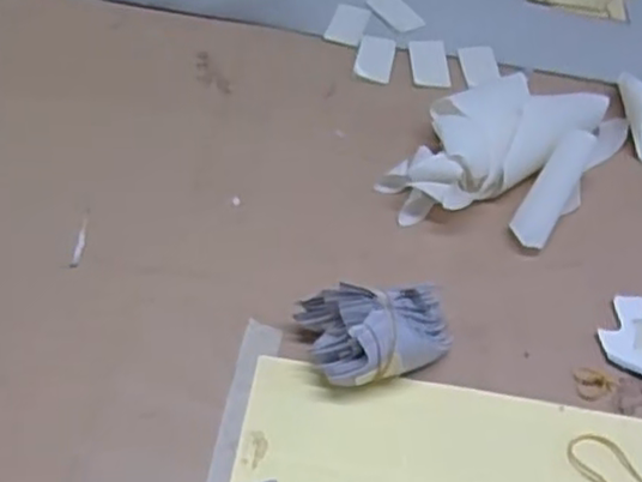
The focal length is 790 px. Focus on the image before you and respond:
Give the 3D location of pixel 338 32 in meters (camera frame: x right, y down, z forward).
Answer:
(0.015, -0.180, 0.683)

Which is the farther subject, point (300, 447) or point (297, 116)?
point (297, 116)

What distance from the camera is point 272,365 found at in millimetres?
482

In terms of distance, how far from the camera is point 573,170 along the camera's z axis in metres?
0.560

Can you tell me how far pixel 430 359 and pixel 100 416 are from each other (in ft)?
0.649

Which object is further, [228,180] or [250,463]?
[228,180]

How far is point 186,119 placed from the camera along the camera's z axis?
606mm

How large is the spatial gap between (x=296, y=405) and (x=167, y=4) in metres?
0.396

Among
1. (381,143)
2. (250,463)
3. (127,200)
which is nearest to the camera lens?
(250,463)

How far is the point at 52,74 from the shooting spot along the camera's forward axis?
0.621 meters

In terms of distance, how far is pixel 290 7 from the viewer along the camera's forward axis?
697 mm

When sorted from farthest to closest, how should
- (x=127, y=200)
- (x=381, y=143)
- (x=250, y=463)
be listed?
(x=381, y=143)
(x=127, y=200)
(x=250, y=463)

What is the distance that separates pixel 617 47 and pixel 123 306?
0.487m

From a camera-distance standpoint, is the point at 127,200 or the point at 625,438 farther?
the point at 127,200

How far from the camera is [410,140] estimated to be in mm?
615

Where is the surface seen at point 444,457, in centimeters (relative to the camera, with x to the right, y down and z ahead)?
(7.1, 12.4, 45.2)

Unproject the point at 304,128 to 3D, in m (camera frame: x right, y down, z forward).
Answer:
(-0.013, -0.087, 0.612)

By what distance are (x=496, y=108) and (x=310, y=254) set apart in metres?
0.175

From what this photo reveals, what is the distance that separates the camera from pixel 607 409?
0.484m

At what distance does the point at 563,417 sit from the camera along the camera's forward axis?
1.559 feet

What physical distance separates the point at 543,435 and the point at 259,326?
183 millimetres

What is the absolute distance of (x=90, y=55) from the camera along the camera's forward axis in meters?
0.638

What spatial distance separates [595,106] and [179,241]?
1.083 feet
